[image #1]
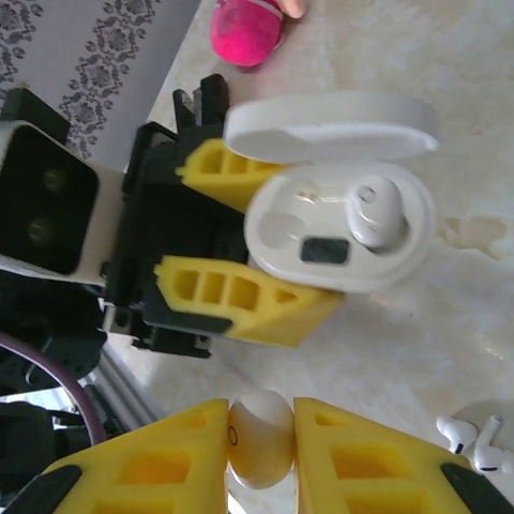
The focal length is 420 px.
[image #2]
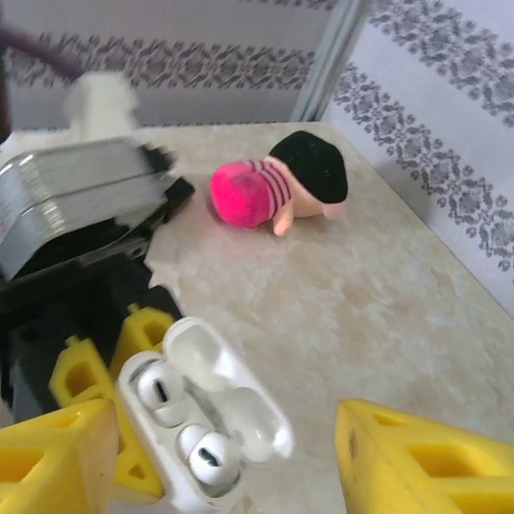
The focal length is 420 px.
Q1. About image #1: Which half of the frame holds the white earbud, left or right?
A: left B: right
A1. B

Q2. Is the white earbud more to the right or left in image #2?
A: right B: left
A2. B

